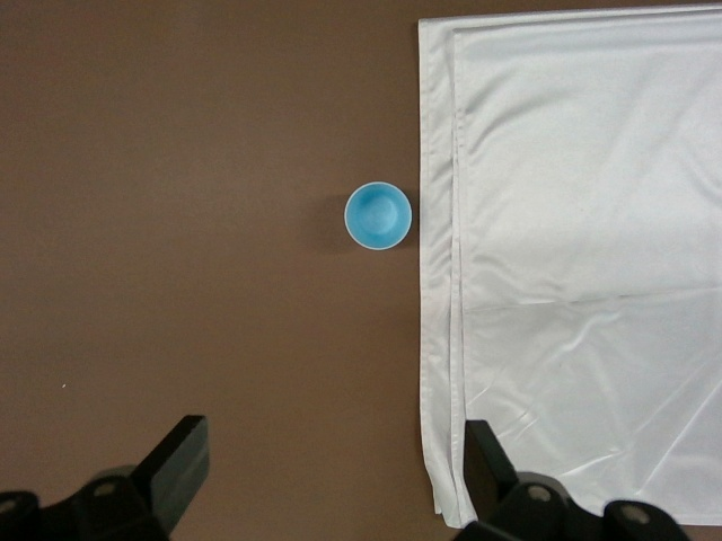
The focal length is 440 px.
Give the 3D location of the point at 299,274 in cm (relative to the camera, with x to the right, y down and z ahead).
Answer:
(-8.8, -0.1, 59.3)

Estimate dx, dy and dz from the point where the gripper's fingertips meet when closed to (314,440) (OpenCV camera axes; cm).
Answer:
(-6.2, 17.5, 46.3)

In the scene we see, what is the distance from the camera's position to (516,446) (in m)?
0.620

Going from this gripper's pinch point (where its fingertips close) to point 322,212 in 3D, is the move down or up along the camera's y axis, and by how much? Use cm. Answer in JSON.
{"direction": "up", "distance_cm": 14.6}

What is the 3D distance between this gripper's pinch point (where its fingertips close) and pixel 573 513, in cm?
8.6

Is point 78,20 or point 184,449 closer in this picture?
point 184,449

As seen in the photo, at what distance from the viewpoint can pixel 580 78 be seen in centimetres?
54.5

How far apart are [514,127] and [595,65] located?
0.122 meters

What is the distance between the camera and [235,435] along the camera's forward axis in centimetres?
62.9

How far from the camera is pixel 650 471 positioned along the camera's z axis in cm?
62.1

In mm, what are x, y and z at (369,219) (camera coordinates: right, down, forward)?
(6, -71, 555)

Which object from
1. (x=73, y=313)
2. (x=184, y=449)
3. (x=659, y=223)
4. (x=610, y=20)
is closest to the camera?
(x=184, y=449)

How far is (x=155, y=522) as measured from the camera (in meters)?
0.088

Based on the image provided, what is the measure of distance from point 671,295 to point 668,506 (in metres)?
0.312

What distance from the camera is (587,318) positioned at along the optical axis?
1.937ft

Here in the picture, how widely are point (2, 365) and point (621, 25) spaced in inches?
37.29

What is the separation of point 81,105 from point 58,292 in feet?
0.839

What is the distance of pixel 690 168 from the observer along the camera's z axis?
1.830ft

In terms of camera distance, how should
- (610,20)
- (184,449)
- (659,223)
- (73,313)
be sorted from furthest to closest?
(73,313), (659,223), (610,20), (184,449)

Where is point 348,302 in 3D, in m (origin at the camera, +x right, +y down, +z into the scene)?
(-0.023, 0.037, 0.597)

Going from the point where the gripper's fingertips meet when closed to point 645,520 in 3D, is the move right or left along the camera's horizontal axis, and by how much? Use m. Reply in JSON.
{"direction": "right", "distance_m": 0.070}

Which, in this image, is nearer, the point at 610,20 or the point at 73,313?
the point at 610,20

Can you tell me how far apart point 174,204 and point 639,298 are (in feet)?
2.089

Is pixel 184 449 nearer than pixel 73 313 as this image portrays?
Yes

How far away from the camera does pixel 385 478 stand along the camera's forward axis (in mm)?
633

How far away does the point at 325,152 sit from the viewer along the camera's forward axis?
56.9 cm

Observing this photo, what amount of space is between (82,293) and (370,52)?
50.7 centimetres
